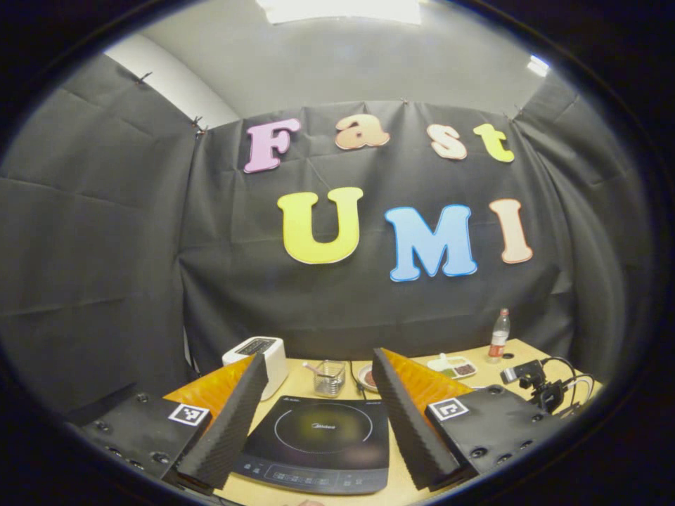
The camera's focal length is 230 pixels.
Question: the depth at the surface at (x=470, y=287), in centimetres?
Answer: Depth: 81.0 cm.

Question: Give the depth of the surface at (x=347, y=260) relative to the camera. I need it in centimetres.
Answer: It's roughly 87.8 cm from the lens.

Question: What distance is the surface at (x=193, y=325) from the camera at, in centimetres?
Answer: Depth: 86.6 cm.

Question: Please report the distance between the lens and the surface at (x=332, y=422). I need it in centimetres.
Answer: The camera is 36.9 cm from the surface at (x=332, y=422).

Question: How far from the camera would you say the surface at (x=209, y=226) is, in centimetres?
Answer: Approximately 93.1 cm.

